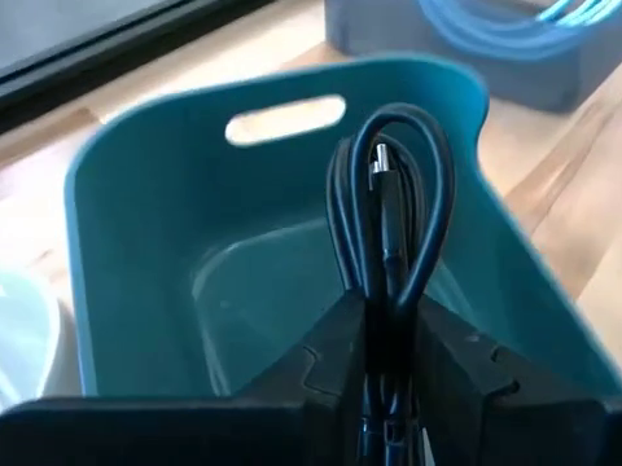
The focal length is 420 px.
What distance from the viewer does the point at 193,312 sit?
0.178 meters

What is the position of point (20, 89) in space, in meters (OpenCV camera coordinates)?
(-0.151, -0.075, 0.232)

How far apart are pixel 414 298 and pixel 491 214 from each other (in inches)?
3.29

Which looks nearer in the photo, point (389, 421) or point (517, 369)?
point (517, 369)

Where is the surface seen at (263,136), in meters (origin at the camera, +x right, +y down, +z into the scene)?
(-0.026, -0.054, 0.240)

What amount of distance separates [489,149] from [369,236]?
0.173 metres

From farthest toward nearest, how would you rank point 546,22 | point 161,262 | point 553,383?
point 546,22 > point 161,262 > point 553,383

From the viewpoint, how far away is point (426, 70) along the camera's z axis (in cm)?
15.7

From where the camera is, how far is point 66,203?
0.118 metres

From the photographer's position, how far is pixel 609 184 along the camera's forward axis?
0.755 feet

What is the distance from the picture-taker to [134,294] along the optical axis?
0.436ft

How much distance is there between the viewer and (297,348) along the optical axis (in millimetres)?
75

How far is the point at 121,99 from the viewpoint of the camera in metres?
0.251

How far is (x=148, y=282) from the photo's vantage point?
145mm

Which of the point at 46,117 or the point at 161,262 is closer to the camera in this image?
the point at 161,262

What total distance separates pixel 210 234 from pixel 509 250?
125mm

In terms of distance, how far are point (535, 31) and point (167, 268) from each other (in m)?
0.236

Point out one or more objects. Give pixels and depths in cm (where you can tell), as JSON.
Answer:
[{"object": "teal bin", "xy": [139, 260], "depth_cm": 14.3}, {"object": "black cable", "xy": [386, 220]}]
